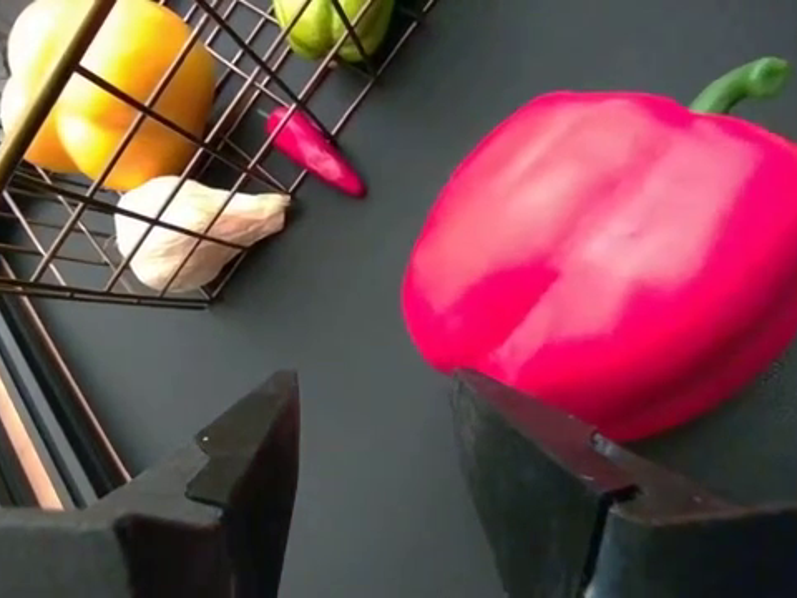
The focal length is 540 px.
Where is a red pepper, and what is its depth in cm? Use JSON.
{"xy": [625, 258], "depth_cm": 9.6}
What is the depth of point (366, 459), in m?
0.190
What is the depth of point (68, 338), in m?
0.288
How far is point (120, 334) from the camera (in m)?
0.268
